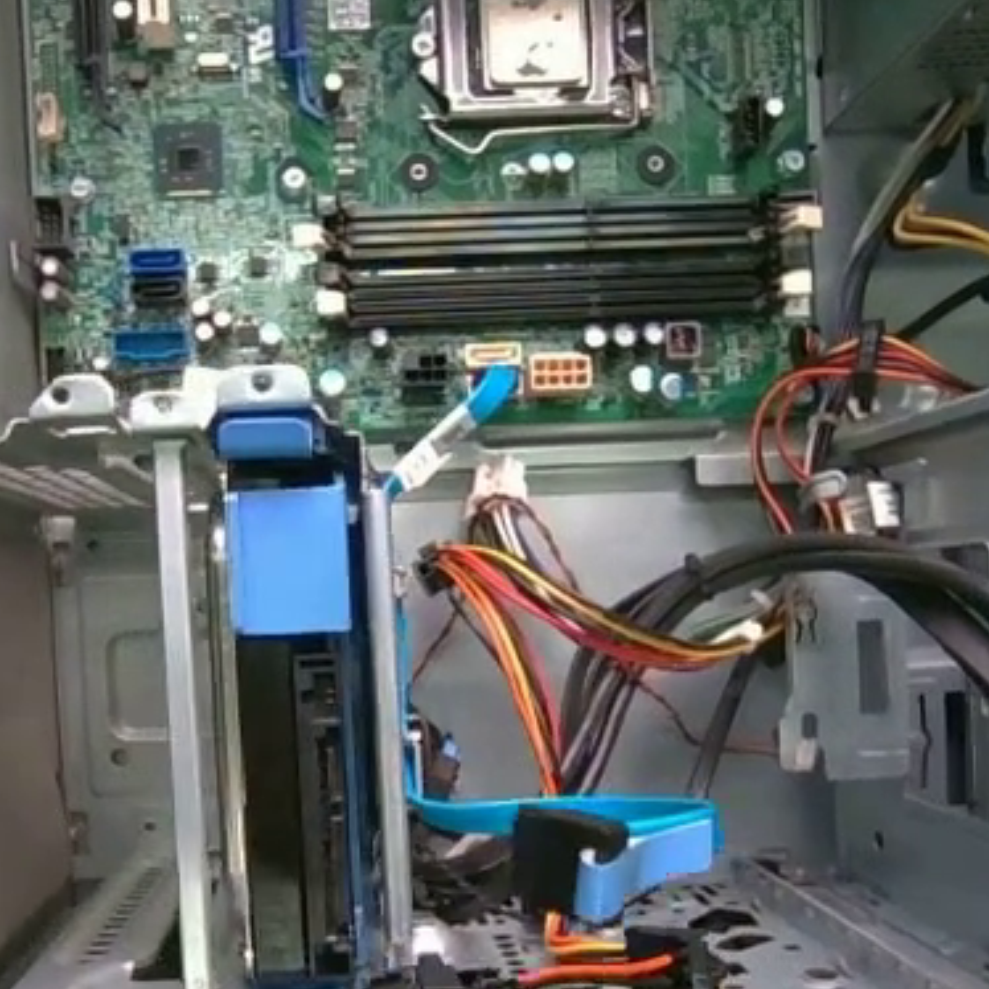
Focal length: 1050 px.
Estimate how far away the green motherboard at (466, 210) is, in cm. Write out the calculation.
Actual size ~ 22.8 cm
Edges: (38, 210), (776, 210)
Size in pixels = 776 - 38 = 738 px
Distance from the camera = focal length * actual size / size in pixels = 1050 * 22.8 / 738 = 32.4 cm
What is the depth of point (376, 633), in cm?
20.3
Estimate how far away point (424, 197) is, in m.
0.33
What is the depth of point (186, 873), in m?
0.20
